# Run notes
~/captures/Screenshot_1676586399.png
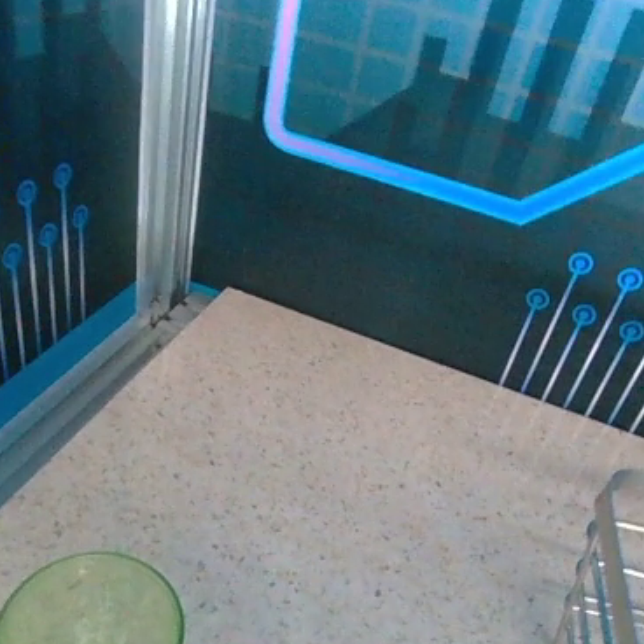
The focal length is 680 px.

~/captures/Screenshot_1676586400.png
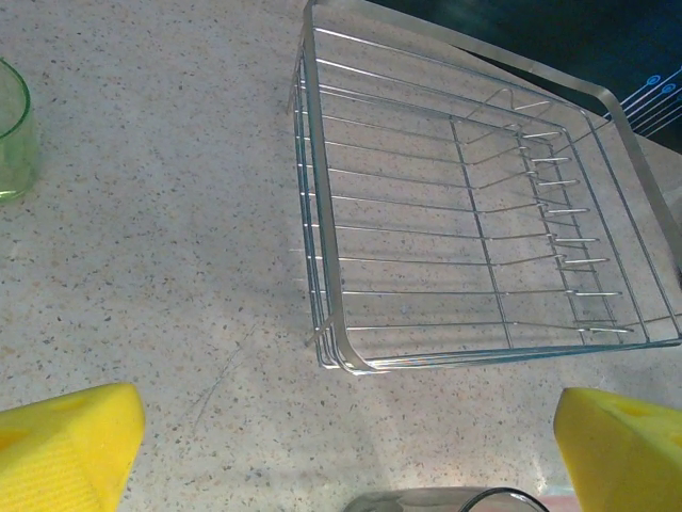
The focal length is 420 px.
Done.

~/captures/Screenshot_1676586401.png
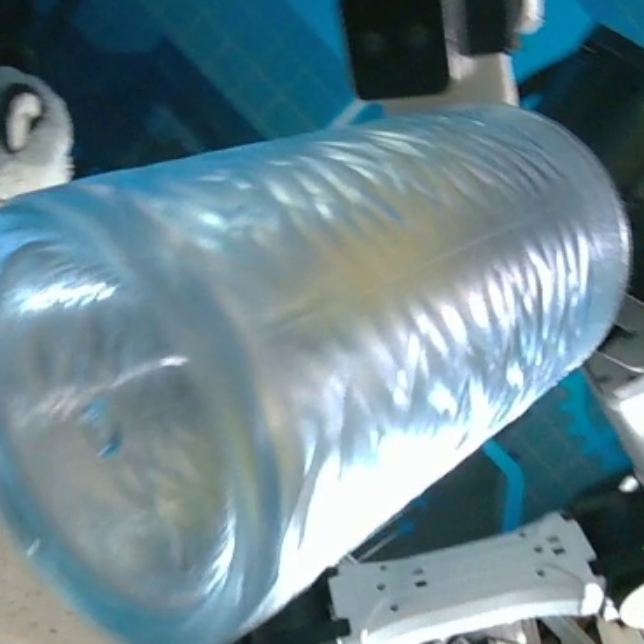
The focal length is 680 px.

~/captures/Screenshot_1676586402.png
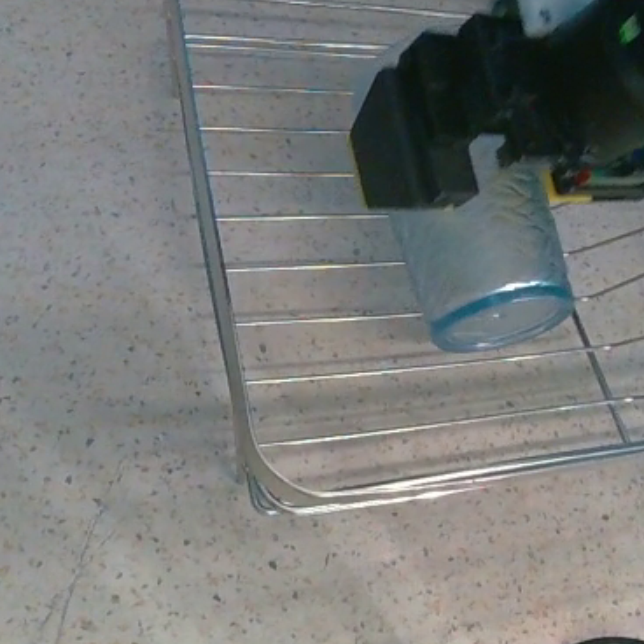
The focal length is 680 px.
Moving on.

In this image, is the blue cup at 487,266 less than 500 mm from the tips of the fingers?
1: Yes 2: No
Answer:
1
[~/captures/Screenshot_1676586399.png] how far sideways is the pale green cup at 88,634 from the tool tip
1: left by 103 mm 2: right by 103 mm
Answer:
1
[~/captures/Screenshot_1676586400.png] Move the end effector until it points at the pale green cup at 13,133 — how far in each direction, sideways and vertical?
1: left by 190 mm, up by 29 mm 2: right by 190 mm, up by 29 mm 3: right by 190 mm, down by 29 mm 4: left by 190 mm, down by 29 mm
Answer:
1
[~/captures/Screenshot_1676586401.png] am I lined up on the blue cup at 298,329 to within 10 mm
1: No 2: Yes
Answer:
1
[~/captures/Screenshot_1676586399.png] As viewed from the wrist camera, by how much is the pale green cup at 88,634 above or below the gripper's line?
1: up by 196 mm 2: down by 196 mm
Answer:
2
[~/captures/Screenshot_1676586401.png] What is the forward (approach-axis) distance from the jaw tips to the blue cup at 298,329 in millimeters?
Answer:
11 mm
